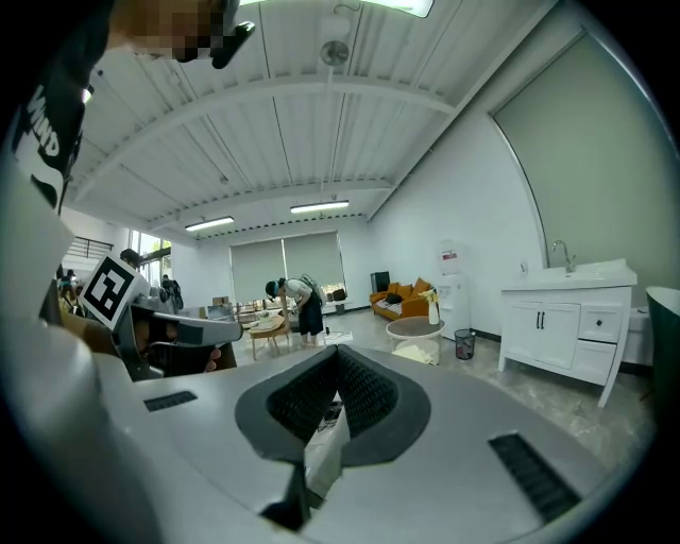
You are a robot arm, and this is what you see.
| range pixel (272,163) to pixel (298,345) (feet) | 9.6 |
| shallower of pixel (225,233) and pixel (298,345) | pixel (298,345) |
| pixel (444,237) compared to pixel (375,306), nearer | pixel (444,237) |
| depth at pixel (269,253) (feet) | 14.8 |
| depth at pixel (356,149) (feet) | 6.7 |
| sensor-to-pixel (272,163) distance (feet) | 6.7 |
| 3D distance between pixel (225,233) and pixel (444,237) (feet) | 17.9 |
